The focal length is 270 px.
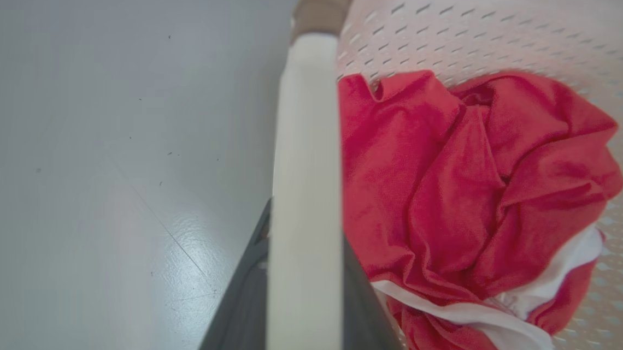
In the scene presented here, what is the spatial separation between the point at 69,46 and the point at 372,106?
0.220 m

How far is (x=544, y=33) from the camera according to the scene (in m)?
0.156

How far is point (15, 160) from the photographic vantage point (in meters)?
0.174

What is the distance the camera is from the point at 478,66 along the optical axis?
0.180m

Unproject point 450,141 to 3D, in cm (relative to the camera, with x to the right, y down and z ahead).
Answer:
(9.0, -2.2, 17.6)

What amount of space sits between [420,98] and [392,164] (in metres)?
0.047

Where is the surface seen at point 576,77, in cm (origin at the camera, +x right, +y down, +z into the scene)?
(18.3, -6.8, 18.3)

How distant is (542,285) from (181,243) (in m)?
0.239

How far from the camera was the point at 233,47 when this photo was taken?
208mm

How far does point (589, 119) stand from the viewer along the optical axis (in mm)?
175

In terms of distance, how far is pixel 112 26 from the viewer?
191 mm

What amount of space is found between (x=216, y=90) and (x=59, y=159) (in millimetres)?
124

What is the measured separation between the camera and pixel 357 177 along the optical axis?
171 mm

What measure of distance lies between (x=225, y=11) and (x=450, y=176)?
0.673 feet

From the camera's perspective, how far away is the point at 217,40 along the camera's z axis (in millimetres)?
208

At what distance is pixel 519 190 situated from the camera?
168 millimetres

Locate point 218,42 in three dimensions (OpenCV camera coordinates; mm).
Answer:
(-73, -104, 208)
